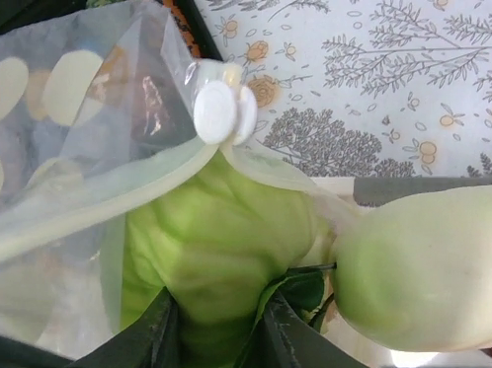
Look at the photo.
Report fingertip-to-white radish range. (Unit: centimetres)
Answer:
About 8.0 centimetres
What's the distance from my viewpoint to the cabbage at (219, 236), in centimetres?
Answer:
About 11.6 centimetres
